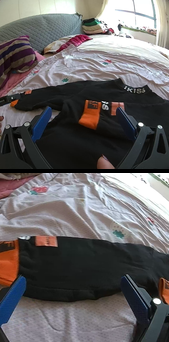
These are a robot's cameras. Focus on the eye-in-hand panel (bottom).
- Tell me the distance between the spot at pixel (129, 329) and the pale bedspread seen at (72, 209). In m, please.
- 0.291m
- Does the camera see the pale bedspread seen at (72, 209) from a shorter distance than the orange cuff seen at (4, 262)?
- No
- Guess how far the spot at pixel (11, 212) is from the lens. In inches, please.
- 8.7in
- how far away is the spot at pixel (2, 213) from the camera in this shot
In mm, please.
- 207mm
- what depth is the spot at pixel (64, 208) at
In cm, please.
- 26.3cm
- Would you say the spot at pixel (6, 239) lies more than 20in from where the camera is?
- No
